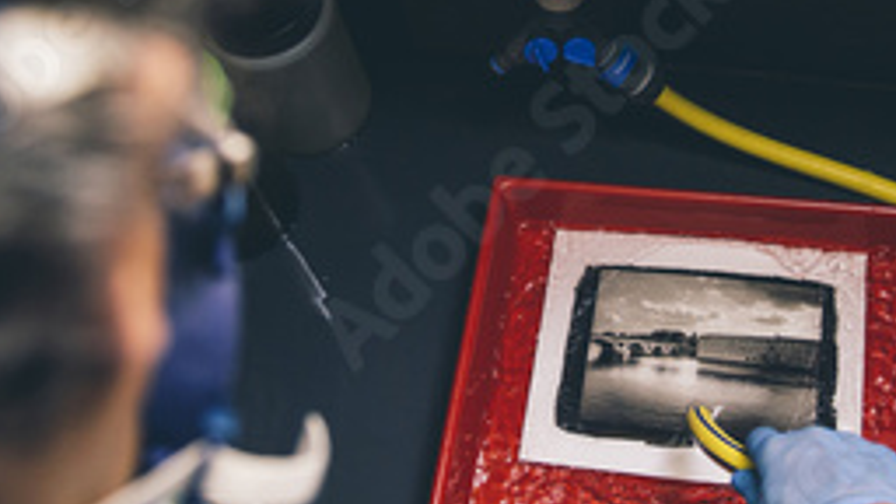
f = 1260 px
Quick check: width of the black and white photograph located at (687, 348)? (Unit: centimetres) Digits only. 22.8
depth of the blue latex glove
(Unit: centimetres) Digits only. 72.3
